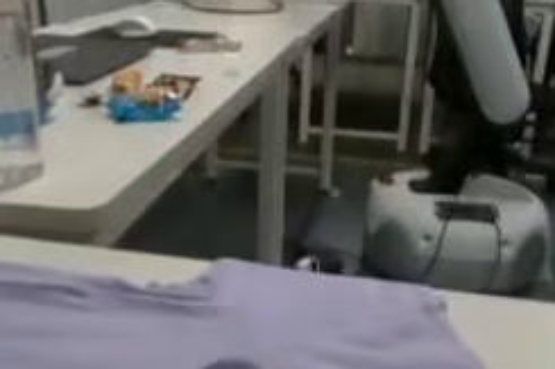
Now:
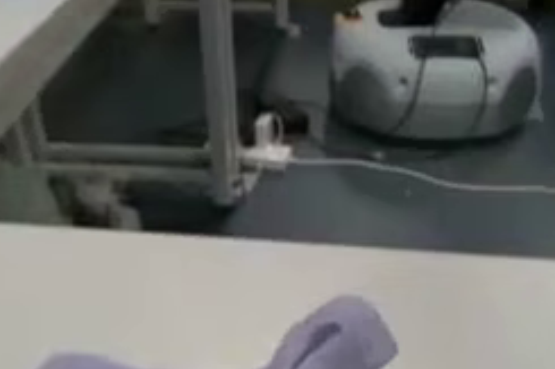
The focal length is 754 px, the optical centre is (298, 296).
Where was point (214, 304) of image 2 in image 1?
[287, 298]
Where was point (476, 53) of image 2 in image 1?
[492, 218]
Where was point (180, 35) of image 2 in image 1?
[236, 189]
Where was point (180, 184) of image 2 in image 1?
hidden
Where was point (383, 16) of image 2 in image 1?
[413, 184]
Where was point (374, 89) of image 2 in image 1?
[402, 243]
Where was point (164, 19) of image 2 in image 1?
[223, 175]
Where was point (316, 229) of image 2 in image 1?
hidden
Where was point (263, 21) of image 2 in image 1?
[309, 183]
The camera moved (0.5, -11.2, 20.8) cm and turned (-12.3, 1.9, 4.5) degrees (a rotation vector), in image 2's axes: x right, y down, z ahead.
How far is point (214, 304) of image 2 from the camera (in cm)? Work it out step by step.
Same point in image 1: (287, 298)
Lens distortion: small
Corrected for the turn = (287, 298) rotated by (12.3, -1.9, -4.5) degrees = (255, 136)
Disparity in y = 136 - 304 = -168 px
Pixels from centre = 136 - 296 = -160 px
Depth = (focal length × move down - pixels from centre × move ahead) / disparity = (754 × (-11.2) - (-160) × 20.8) / (-168) = (-8444.8 - (-3328)) / (-168) = -5116.8 / (-168) = 30.5 cm
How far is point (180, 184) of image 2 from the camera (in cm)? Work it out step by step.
Same point in image 1: hidden, so can't triangulate
Estimated depth ≈ 188.2 cm
